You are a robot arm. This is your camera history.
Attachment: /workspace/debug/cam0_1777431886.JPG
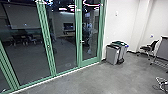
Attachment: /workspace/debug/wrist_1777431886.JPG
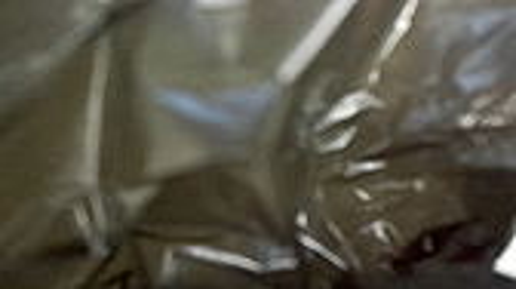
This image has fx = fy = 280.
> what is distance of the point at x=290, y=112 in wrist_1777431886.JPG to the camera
14.0 centimeters
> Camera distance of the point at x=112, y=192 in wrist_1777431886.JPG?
13.6 centimeters
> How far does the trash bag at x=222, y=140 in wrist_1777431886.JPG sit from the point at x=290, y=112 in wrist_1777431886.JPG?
3.6 centimeters
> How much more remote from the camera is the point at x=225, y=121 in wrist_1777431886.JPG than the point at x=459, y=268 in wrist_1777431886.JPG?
5.2 centimeters
